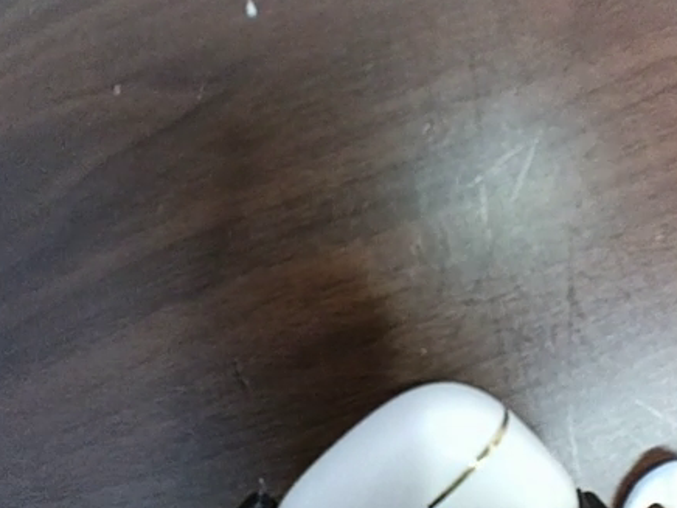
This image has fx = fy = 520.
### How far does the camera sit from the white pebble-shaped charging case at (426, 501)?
7.4 centimetres

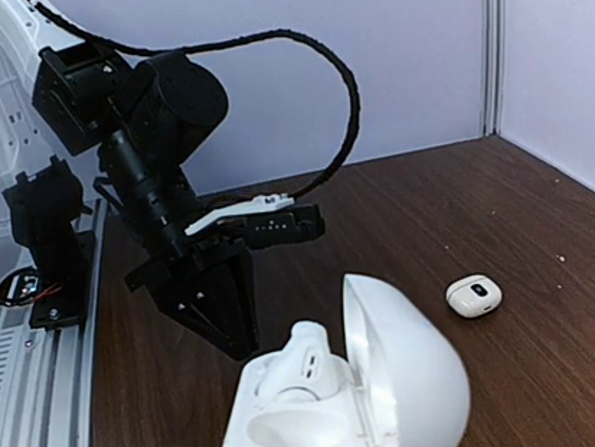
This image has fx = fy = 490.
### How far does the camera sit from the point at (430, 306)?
48.2 centimetres

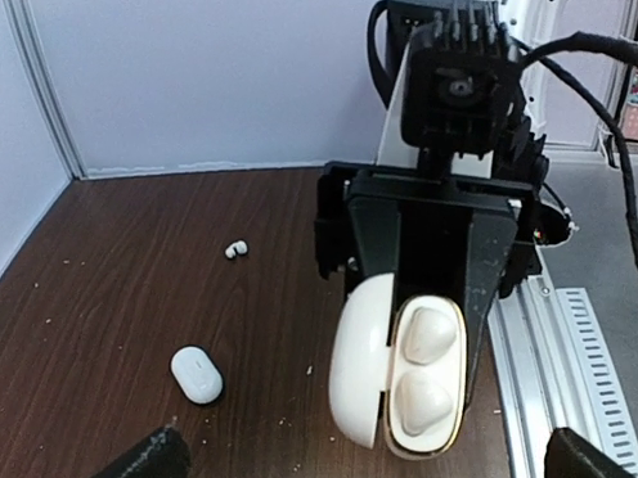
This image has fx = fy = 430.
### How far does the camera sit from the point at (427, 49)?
11.5 centimetres

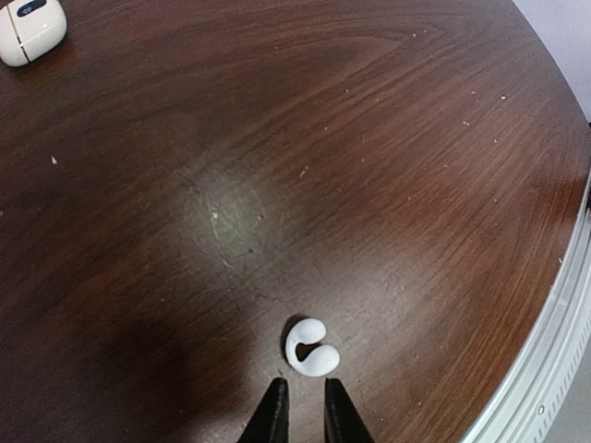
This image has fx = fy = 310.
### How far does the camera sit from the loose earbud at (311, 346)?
14.4 centimetres

